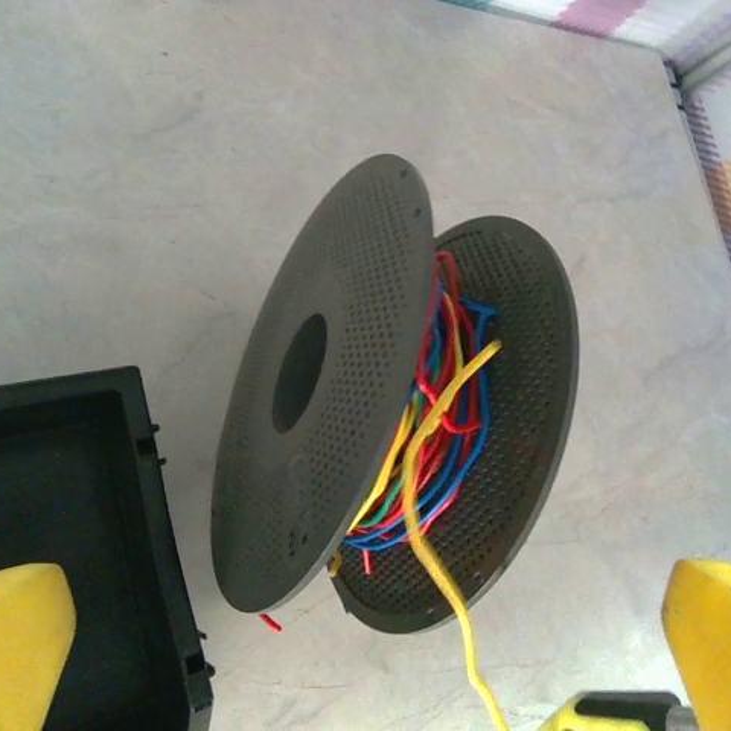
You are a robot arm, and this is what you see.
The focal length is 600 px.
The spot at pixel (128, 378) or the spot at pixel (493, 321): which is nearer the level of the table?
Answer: spot at pixel (128, 378)
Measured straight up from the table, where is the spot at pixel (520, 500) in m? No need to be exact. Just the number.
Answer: 0.18
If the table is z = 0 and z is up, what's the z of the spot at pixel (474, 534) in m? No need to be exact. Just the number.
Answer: 0.16
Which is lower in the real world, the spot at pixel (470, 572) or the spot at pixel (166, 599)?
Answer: spot at pixel (166, 599)
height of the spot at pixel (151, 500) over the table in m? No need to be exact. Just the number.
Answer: 0.08
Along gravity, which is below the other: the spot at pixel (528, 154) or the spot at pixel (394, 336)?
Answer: spot at pixel (528, 154)
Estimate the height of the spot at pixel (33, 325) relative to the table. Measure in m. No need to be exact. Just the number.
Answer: 0.00
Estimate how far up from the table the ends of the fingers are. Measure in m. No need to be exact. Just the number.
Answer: 0.25
